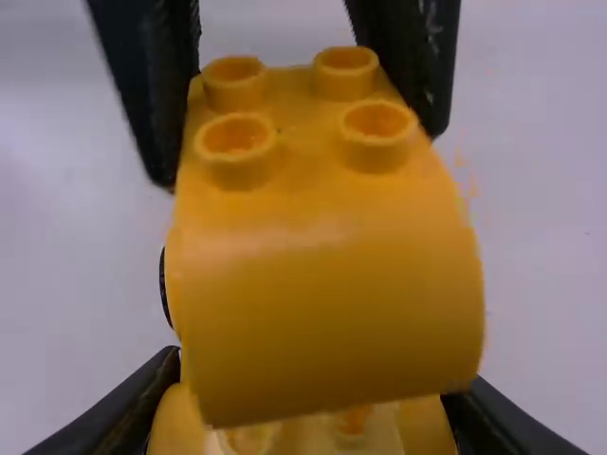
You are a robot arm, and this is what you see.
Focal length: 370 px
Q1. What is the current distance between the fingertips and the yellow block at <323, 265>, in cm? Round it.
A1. 6cm.

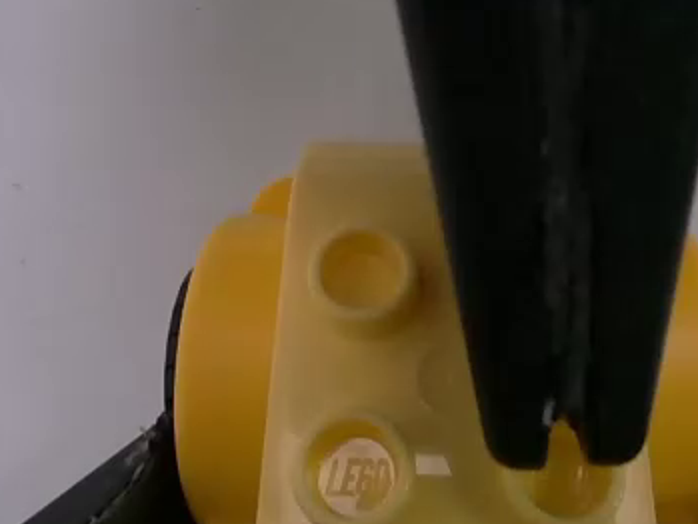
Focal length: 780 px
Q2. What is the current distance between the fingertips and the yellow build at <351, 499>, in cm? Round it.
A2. 3cm.

